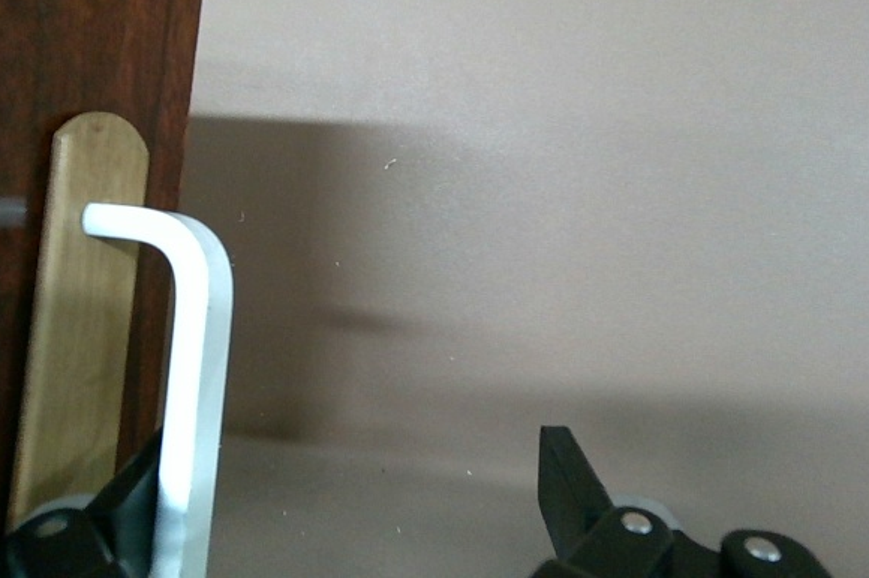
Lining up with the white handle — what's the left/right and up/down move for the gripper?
3.4 cm to the left, 6.0 cm up
